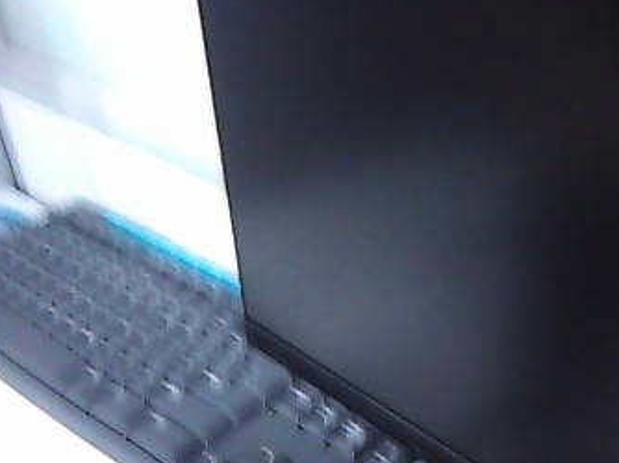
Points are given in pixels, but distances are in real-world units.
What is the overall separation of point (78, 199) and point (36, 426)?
0.24 m

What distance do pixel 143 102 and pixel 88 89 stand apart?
7.3 cm

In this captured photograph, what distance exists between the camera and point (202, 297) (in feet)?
1.76

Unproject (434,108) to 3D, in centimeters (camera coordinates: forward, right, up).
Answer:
(22.9, 3.4, 3.3)

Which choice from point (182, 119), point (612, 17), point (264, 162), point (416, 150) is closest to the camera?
point (612, 17)

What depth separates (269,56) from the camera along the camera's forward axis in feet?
0.91

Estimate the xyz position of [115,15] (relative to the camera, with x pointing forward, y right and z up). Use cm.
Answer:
(55.5, -12.4, 13.8)

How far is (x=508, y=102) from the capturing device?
8.22 inches

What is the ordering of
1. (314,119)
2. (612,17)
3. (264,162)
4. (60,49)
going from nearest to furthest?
(612,17) → (314,119) → (264,162) → (60,49)

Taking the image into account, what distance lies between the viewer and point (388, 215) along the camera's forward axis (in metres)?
0.27

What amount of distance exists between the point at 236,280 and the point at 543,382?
12.99 inches

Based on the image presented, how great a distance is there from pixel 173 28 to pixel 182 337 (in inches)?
7.23

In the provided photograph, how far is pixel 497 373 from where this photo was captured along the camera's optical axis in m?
0.26

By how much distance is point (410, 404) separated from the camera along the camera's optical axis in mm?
309

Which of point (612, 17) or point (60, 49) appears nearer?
point (612, 17)

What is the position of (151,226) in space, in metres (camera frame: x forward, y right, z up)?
(0.626, -0.116, 0.003)

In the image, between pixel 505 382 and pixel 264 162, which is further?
pixel 264 162

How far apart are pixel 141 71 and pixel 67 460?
0.25 meters

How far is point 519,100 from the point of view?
0.21 meters

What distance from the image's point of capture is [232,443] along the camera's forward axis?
16.49 inches

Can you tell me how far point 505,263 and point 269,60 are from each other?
0.343 ft

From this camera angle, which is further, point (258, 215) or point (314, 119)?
point (258, 215)

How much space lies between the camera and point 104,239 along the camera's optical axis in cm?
61.4
